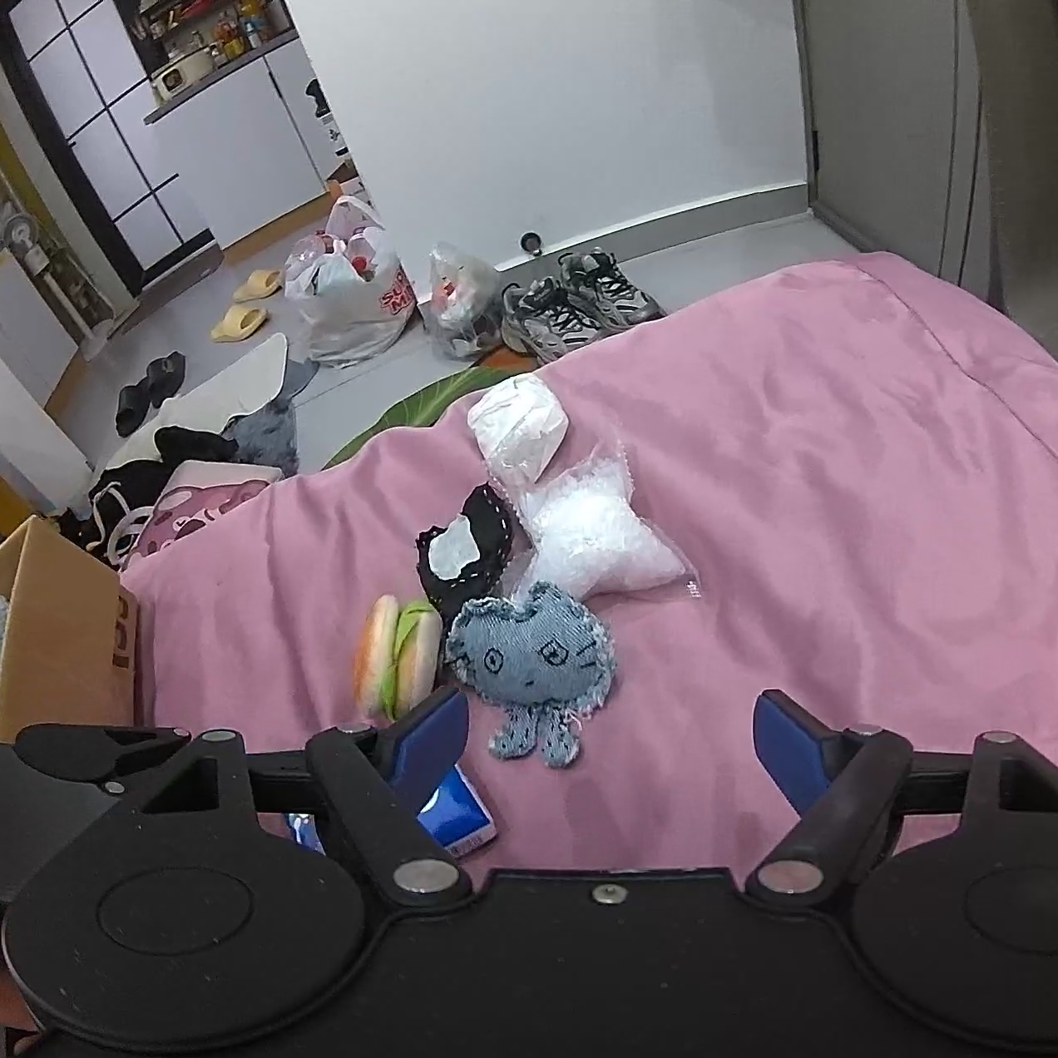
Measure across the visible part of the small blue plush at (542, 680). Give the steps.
True size ≈ 6.2 cm
Opposite edges: (503, 600), (578, 752)
Size in pixels = √((578 − 503)² + (752 − 600)²) = 169 px
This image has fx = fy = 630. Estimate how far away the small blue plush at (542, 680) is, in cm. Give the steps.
Depth = focal length × true size / size in pixels = 630 × 6.2 / 169 = 23.1 cm
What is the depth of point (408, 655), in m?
0.212
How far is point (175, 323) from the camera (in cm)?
176.4
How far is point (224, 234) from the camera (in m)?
1.814
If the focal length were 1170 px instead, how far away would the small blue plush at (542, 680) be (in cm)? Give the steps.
Depth = focal length × true size / size in pixels = 1170 × 6.2 / 169 = 42.9 cm
